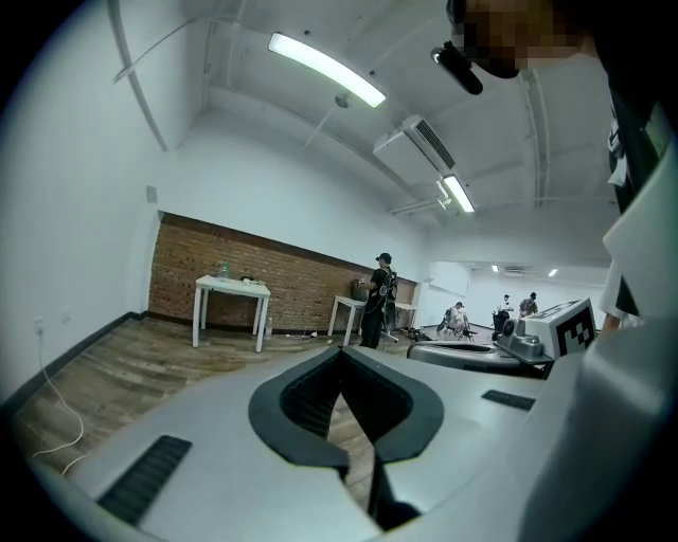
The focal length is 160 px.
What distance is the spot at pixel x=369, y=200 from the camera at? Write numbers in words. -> Three hundred four centimetres
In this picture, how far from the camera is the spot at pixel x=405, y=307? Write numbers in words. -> Three hundred thirty-eight centimetres
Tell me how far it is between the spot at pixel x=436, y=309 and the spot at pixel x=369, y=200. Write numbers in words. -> Four hundred thirty centimetres
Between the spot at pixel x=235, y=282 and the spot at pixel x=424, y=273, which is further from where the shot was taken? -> The spot at pixel x=424, y=273
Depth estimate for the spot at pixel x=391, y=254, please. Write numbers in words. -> Three hundred forty-nine centimetres
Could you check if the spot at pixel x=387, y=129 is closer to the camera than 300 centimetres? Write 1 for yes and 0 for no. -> 1
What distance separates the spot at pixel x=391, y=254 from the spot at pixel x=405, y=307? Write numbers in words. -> One hundred twenty-four centimetres
